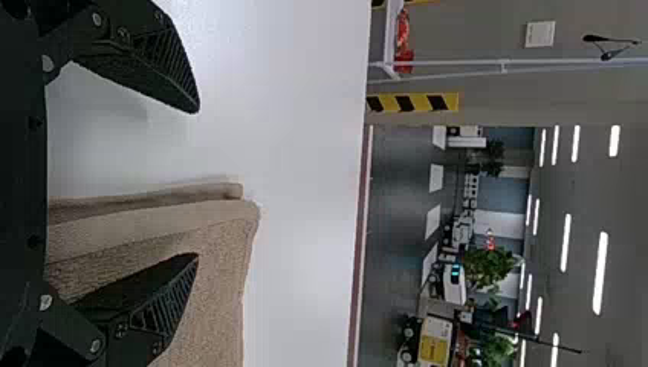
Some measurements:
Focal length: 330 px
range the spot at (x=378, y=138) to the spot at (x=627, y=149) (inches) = 149
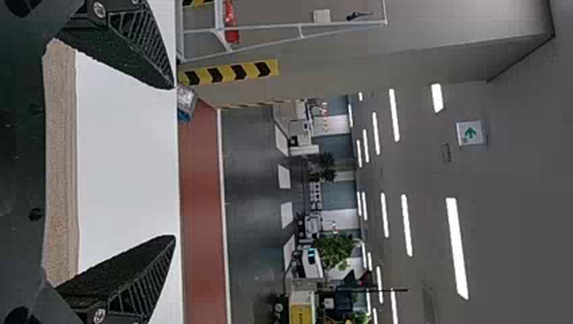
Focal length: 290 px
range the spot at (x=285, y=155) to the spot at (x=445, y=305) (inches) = 203
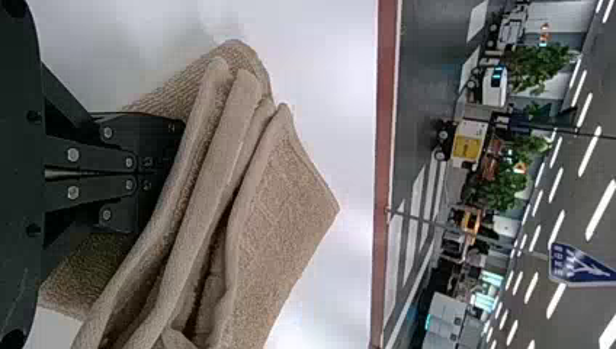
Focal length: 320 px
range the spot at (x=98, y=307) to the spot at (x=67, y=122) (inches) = 4
